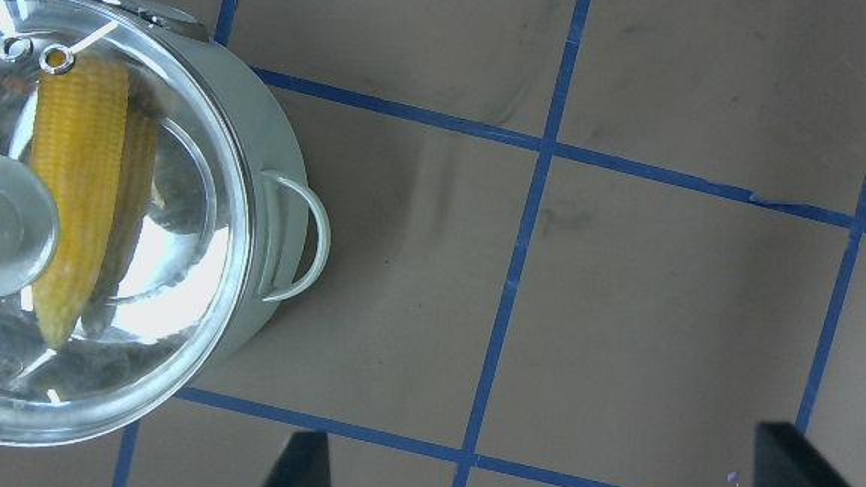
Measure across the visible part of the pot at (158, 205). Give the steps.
Real size ≈ 21.9 cm
Edges: (164, 6), (164, 399)
Apparent size = 399 − 6 = 393 px
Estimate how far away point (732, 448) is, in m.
0.52
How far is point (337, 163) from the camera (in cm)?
50.0
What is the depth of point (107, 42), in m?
0.38
